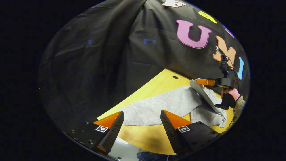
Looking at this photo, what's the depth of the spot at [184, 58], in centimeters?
about 53.9 cm
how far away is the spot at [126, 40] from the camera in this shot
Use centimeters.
about 49.8 cm
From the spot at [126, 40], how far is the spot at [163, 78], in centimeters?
about 47.4 cm
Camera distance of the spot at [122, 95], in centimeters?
about 81.0 cm
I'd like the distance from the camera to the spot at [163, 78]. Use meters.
about 0.543 m
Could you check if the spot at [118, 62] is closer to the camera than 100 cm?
yes
